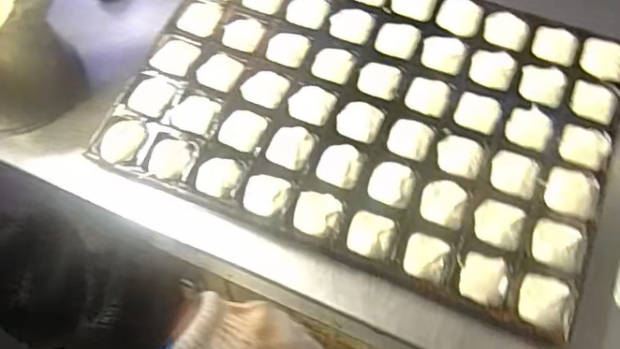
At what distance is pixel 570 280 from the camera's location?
23.48 inches

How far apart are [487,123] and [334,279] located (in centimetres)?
25.7

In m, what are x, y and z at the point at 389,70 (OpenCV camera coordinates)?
(0.102, -0.133, 0.723)

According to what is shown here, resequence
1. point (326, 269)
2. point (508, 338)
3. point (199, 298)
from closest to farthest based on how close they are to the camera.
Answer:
point (199, 298) < point (508, 338) < point (326, 269)

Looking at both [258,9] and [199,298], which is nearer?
[199,298]

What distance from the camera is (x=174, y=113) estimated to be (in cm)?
72.8

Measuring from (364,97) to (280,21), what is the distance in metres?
0.16

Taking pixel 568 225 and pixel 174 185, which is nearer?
pixel 568 225

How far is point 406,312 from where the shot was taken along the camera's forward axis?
2.119 feet

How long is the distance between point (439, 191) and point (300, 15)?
11.76 inches

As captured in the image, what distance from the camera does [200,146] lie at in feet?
2.32

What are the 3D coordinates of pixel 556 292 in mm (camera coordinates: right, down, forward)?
(258, 123, 590)

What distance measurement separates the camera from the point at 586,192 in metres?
0.62

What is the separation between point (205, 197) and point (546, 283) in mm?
387

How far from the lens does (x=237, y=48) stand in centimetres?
75.4

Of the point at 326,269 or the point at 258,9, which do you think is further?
the point at 258,9

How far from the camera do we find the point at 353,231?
25.45 inches

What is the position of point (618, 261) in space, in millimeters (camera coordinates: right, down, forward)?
(348, 98, 625)

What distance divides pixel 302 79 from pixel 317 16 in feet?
0.31

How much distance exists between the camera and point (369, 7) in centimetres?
75.2

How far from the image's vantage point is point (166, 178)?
27.46 inches

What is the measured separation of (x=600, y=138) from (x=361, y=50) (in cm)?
31.2

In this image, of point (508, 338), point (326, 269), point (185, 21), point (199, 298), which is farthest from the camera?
point (185, 21)
